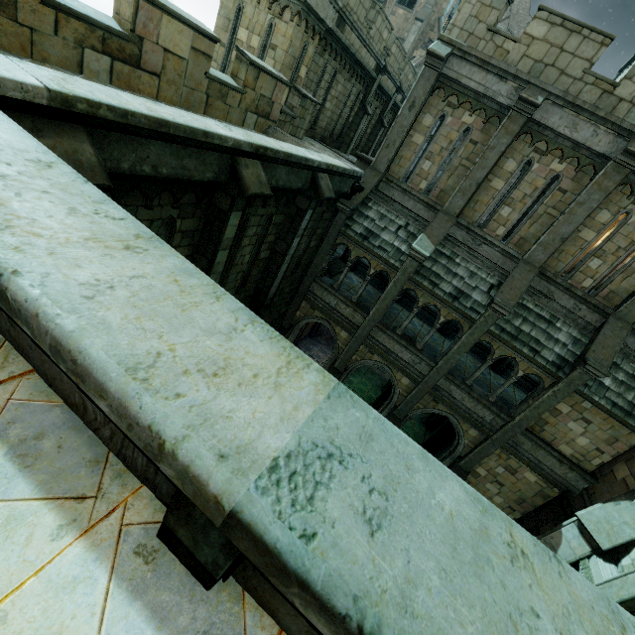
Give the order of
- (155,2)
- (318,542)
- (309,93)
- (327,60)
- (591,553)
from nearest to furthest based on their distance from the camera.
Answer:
(318,542), (155,2), (591,553), (309,93), (327,60)

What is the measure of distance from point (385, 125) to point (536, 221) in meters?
14.2

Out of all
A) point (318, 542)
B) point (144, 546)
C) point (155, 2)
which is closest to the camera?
point (318, 542)

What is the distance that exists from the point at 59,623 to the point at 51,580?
0.43 feet

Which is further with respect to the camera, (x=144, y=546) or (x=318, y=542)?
(x=144, y=546)

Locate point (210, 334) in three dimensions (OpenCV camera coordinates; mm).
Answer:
(-494, 80, 1472)

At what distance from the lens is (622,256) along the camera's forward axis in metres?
9.89

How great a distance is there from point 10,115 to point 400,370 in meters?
12.4

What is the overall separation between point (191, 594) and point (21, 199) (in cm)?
198

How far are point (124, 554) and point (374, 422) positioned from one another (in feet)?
3.71

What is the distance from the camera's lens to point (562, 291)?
10844 mm

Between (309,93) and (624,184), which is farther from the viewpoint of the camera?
(309,93)

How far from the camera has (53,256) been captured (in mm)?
1403

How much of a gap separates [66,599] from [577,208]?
43.4 ft

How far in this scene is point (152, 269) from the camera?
5.41 ft

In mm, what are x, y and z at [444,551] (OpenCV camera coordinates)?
(465, 852, 1157)

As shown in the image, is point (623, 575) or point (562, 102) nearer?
point (623, 575)

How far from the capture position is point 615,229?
9797 millimetres

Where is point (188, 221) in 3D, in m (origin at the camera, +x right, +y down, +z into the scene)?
(-2.52, -1.87, 6.19)

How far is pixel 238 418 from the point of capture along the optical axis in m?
1.20

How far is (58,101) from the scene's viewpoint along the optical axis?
3189 mm

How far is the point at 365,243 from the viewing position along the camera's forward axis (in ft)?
39.4

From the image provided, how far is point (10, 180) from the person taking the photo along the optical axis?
1.69 metres
